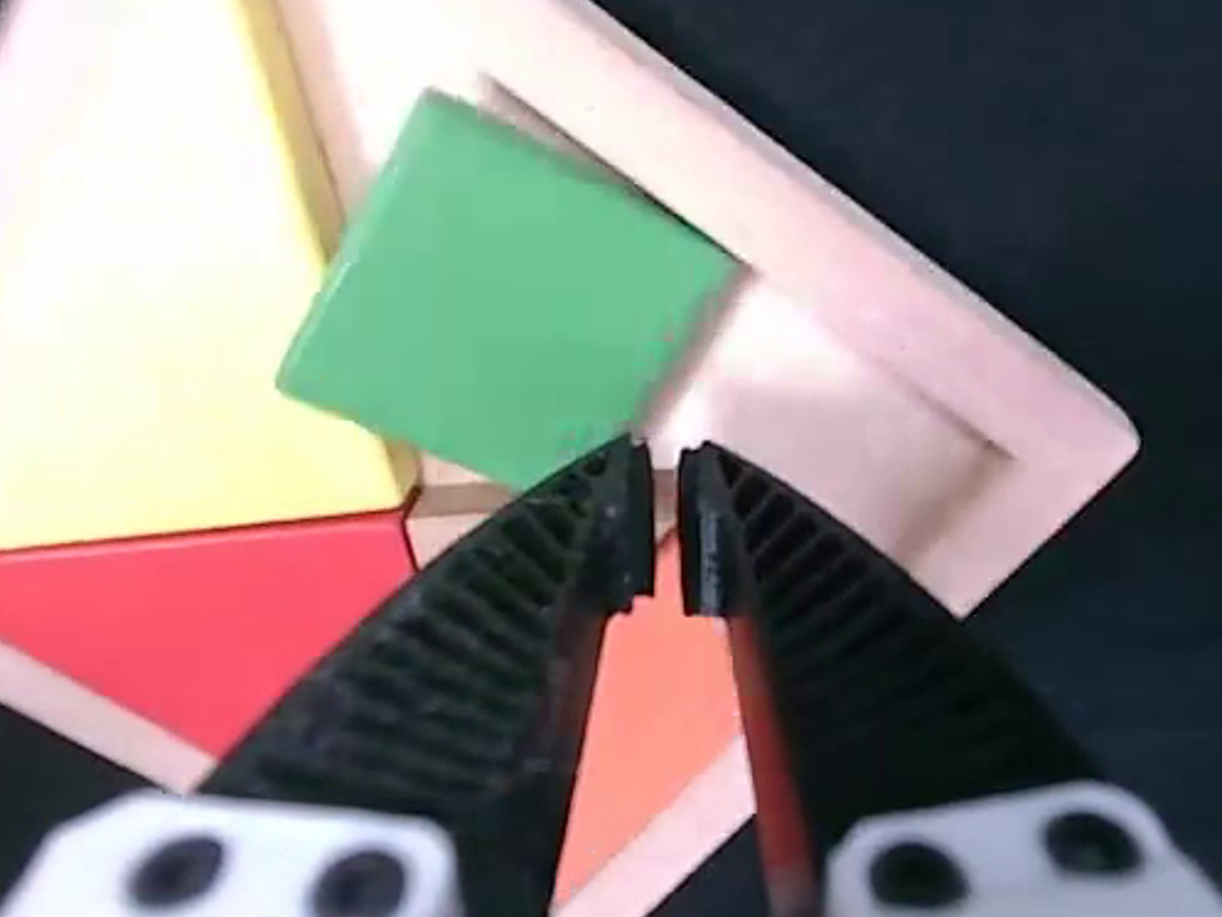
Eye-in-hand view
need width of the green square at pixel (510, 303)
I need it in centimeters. roughly 3.8 centimeters
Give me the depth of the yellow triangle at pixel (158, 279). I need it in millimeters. roughly 127 millimeters
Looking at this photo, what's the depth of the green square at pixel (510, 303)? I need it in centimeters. roughly 12.3 centimeters
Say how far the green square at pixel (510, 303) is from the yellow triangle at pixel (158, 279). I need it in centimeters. roughly 4.1 centimeters
